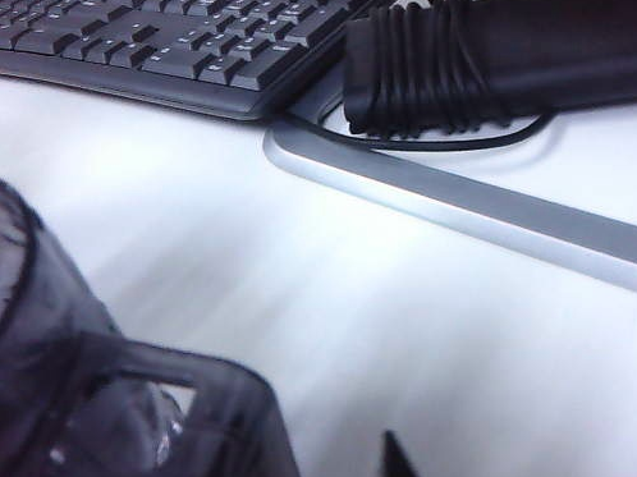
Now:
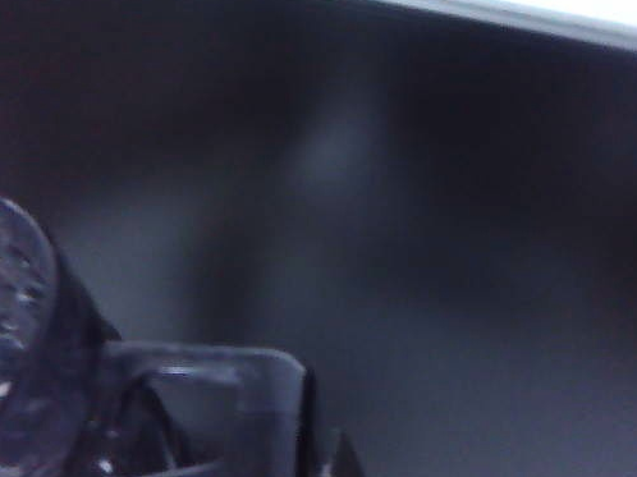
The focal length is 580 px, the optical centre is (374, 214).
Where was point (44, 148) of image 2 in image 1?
out of view
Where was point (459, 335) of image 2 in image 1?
out of view
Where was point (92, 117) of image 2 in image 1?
out of view
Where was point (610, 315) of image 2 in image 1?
out of view
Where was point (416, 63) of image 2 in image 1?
out of view
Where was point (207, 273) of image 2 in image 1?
out of view
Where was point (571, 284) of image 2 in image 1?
out of view
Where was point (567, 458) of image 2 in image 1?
out of view
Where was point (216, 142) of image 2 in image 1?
out of view
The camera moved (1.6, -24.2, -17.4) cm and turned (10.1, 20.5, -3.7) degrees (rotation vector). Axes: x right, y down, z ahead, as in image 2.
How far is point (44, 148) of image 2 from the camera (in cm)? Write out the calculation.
In image 1: out of view, so can't triangulate
Estimated depth ≈ 29.3 cm
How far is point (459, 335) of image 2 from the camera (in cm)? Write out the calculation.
In image 1: out of view, so can't triangulate
Estimated depth ≈ 26.8 cm
